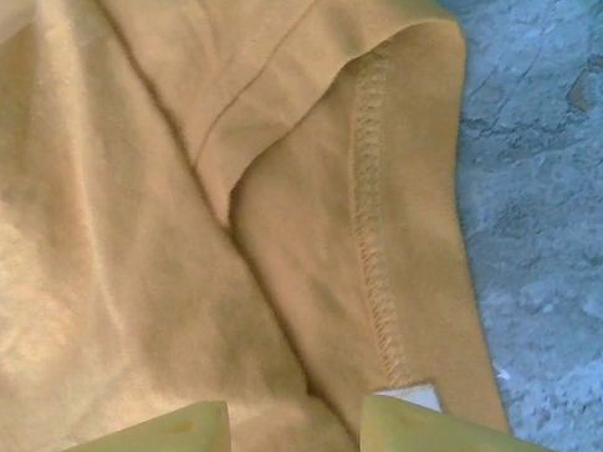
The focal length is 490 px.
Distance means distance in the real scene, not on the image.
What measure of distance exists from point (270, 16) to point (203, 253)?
64 mm

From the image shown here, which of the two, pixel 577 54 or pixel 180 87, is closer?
pixel 577 54

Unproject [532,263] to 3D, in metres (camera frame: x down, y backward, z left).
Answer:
(0.008, -0.108, -0.051)

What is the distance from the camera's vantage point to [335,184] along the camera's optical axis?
12.1cm

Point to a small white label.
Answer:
[413,397]

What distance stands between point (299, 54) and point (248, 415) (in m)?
0.09

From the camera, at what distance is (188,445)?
0.233ft

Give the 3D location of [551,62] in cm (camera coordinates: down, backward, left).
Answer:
(-3.3, -10.0, -5.1)

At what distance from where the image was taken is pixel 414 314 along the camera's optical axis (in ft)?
0.39

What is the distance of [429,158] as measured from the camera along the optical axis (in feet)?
0.36

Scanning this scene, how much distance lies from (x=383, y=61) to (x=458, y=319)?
2.47 inches

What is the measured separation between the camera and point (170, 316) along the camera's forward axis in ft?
0.44

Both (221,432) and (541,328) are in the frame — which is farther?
(541,328)

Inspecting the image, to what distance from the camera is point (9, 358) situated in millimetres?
170

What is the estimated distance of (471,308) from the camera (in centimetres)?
11.5

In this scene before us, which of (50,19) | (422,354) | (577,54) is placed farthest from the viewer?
(50,19)

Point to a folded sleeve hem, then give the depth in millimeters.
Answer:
[376,251], 120 millimeters

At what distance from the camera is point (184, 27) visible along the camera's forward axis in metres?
0.13

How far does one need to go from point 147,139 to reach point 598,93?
11.0 centimetres
